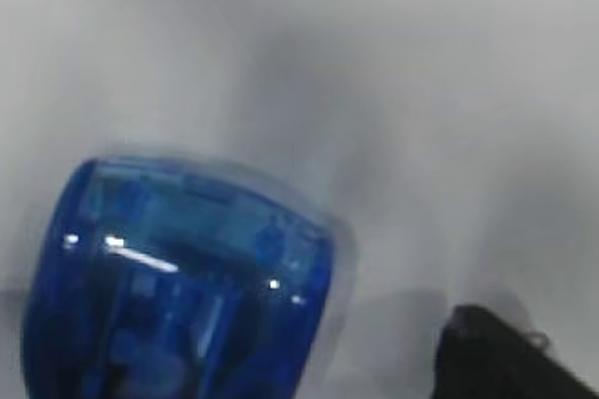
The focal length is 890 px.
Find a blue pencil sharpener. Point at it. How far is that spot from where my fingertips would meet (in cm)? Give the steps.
Where the fingertips would meet: at (193, 336), depth ≈ 12.1 cm
Blue pencil sharpener: at (180, 296), depth ≈ 11.1 cm
Ahead = object depth − fingertip depth = 11.1 − 12.1 = -1.0 cm
Right of the fingertips ≈ -0.2 cm
Down from the fingertips ≈ -0.7 cm
Straight-line distance = √(ahead² + right² + down²) = √((-1.0)² + (-0.2)² + (-0.7)²) = 1.2 cm
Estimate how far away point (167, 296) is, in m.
0.11
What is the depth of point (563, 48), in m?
0.12
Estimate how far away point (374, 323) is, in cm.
12.5
